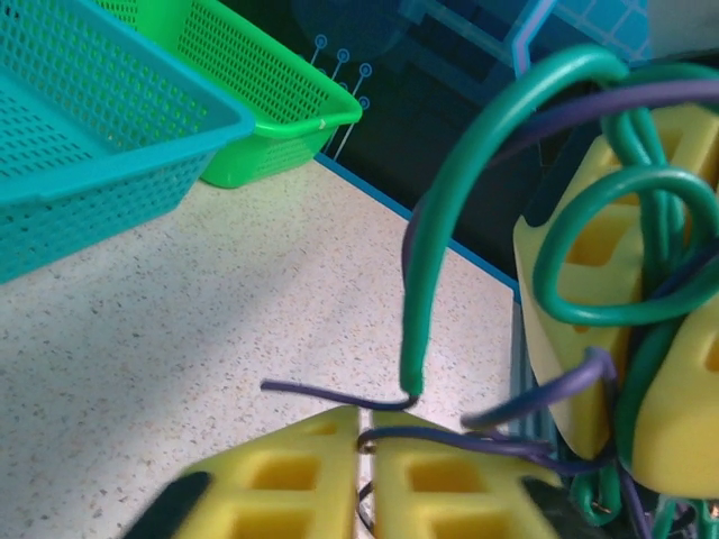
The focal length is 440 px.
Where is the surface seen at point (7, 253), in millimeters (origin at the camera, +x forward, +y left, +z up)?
(240, 195, 9)

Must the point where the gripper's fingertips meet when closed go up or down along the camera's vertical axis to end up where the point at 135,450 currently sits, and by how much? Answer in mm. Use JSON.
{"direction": "down", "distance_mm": 65}

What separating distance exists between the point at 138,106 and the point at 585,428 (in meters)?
0.423

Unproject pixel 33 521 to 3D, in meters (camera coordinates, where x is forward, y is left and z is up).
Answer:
(0.196, 0.147, -0.114)

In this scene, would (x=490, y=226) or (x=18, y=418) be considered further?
(x=490, y=226)

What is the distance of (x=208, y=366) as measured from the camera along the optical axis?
296mm

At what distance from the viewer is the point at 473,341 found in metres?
0.466

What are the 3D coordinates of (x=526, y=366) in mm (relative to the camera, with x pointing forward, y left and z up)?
(482, -185, -108)

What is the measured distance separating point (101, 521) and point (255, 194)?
1.109 feet

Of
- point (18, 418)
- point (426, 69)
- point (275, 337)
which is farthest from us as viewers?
point (426, 69)

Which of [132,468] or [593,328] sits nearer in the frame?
[593,328]

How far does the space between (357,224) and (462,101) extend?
0.712 feet

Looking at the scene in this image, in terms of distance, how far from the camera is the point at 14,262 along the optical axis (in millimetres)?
252

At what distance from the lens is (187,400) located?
271 mm

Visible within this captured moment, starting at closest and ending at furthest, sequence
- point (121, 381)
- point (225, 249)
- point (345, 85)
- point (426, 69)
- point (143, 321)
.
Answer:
point (121, 381) → point (143, 321) → point (225, 249) → point (426, 69) → point (345, 85)

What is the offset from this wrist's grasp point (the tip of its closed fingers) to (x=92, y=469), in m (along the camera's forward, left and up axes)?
(0.127, 0.137, -0.068)

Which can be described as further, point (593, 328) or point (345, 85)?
point (345, 85)

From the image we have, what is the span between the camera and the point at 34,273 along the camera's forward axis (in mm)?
284

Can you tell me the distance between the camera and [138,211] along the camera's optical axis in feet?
1.077

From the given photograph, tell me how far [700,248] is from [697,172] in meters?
0.018

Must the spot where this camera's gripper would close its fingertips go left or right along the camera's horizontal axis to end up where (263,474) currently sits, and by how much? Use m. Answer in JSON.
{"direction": "left", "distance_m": 0.017}

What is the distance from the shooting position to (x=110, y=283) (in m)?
0.307

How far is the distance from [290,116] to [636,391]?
60.7 centimetres

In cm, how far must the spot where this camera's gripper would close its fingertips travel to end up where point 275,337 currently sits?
26.0

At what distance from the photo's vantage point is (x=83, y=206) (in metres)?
0.260

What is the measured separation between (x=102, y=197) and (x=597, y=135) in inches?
10.82

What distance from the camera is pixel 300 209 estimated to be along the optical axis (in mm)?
499
